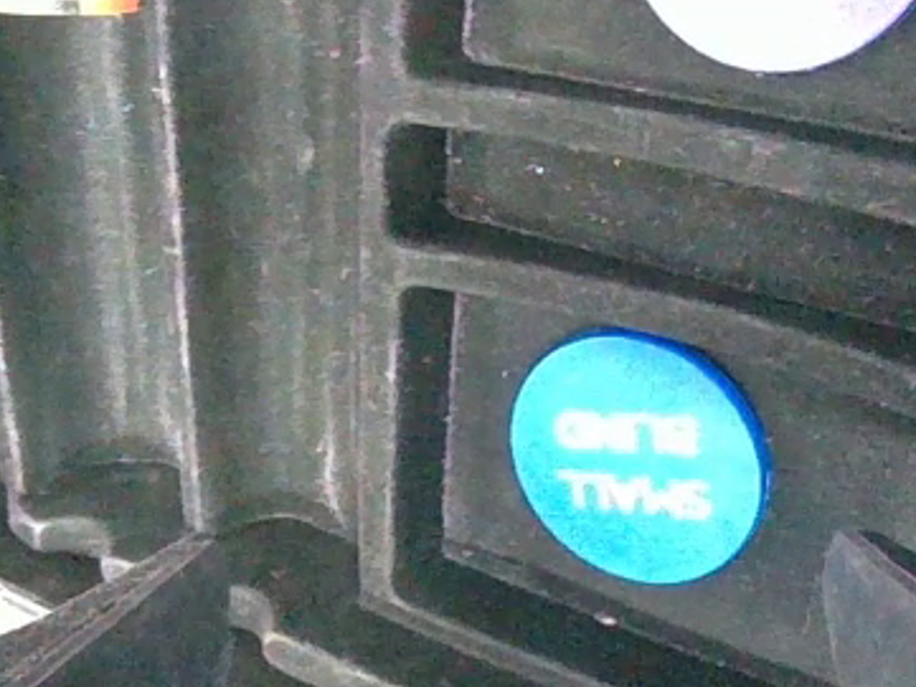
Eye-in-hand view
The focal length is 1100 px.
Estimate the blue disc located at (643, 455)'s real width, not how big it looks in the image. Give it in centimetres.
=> About 4.9 cm.
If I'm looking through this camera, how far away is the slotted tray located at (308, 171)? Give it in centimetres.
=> 21.0 cm or so.
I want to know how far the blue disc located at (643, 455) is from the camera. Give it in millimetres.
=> The blue disc located at (643, 455) sits about 195 mm away.
